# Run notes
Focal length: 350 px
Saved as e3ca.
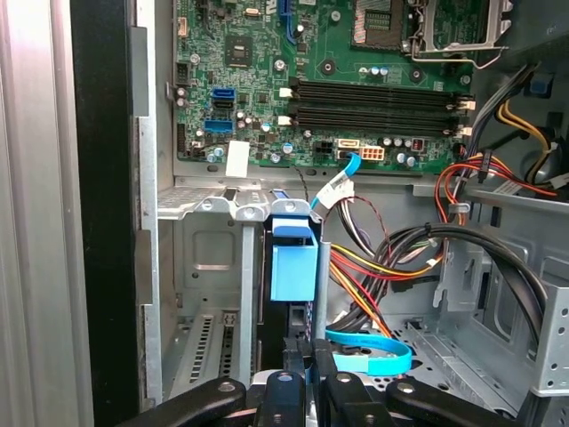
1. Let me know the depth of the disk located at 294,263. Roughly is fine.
It's about 6 inches away.
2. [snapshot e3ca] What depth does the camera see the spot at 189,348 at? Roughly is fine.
Its depth is about 10 inches.
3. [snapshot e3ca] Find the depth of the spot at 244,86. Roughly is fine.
Roughly 11 inches.
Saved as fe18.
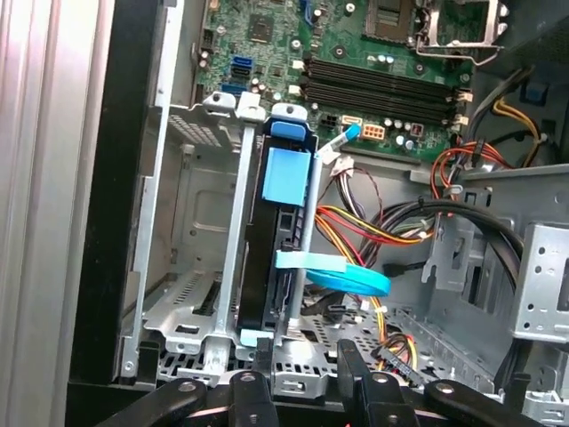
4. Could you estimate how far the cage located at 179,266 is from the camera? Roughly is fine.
The depth is 13 inches.
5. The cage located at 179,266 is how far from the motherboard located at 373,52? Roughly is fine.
I get 10 inches.
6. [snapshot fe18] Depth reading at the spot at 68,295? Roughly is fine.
Depth: 13 inches.
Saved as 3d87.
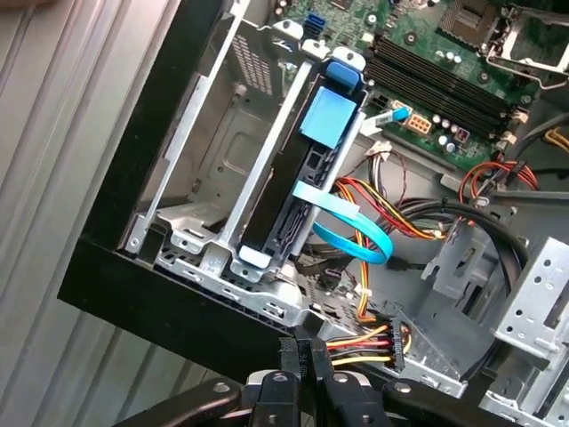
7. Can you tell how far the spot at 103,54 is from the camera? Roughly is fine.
It's roughly 13 inches from the lens.
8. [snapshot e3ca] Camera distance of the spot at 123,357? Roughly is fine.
Looks like 6 inches.
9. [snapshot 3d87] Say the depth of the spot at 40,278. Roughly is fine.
The camera is 14 inches from the spot at 40,278.
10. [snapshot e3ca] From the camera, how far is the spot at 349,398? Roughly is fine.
I'd say 4 inches.
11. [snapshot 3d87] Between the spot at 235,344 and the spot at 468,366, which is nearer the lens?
That's the spot at 235,344.
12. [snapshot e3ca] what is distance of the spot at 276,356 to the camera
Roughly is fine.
Estimated at 7 inches.
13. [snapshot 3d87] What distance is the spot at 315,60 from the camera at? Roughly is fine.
7 inches or so.
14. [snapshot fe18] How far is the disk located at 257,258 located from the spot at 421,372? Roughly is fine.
Best guess: 5 inches.
